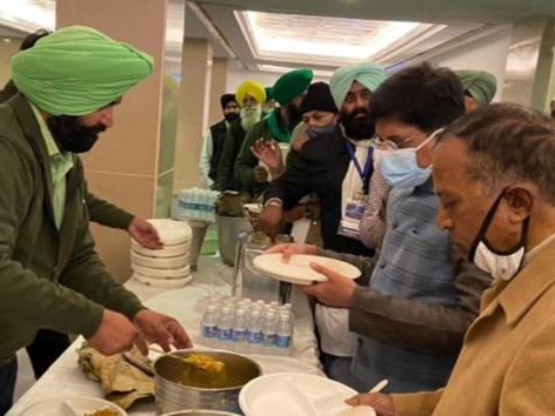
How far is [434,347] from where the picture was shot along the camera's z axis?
1173 millimetres

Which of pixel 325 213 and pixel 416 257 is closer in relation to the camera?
pixel 416 257

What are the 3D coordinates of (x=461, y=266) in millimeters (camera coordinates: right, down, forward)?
(359, 114, 1153)

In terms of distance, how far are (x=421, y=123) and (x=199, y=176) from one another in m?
2.67

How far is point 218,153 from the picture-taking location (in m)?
3.74

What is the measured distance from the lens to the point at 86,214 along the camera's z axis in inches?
55.2

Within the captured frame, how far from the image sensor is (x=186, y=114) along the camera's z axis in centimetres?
392

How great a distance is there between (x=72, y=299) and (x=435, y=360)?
74 centimetres

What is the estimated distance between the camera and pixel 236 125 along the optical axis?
11.2 feet

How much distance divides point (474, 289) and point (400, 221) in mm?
238

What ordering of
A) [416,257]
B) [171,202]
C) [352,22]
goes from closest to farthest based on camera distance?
[416,257]
[171,202]
[352,22]

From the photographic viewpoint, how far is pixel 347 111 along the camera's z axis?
2.02 m

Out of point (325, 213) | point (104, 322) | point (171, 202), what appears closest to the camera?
point (104, 322)

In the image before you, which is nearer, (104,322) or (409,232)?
(104,322)

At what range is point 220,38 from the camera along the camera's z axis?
4217 mm

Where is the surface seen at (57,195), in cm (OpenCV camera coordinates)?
(-42, -2, 118)

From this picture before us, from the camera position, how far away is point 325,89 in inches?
91.8

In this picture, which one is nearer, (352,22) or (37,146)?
(37,146)

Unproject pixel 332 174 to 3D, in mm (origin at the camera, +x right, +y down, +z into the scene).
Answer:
(191, -117, 2088)

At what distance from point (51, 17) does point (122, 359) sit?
17.9 ft

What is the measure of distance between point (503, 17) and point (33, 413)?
2967 millimetres

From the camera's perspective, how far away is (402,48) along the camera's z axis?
4894 mm

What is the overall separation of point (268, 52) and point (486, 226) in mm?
5247
